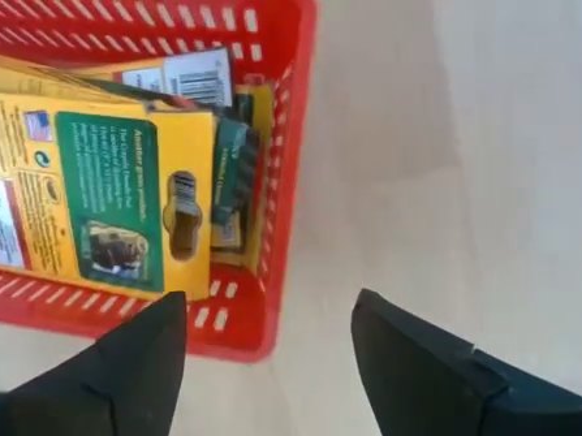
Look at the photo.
quick check: the red basket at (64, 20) left or right of the tool tip
left
Along the approach axis only, how far from the fingertips to the red basket?
9.1 cm
As viewed from the wrist camera, by how much is the red basket above or below the gripper's line?
8.0 cm up
